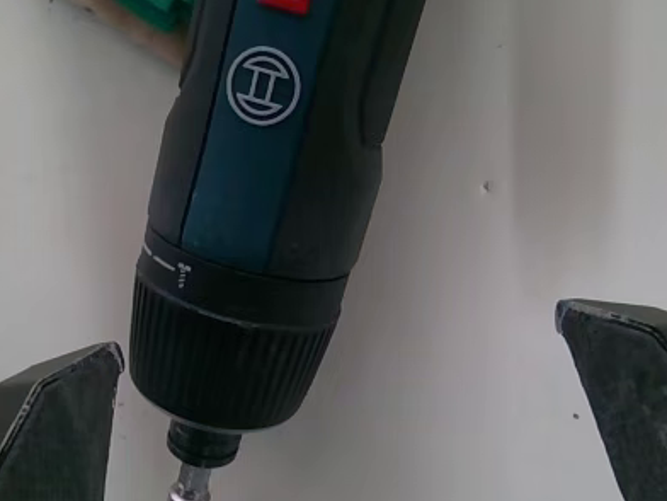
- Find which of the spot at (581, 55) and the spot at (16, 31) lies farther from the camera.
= spot at (16, 31)
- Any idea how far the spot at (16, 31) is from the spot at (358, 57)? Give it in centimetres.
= 9.7
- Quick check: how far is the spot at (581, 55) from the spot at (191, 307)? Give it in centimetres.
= 9.0
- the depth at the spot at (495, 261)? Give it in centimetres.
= 14.7
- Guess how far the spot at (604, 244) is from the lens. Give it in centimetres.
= 14.2
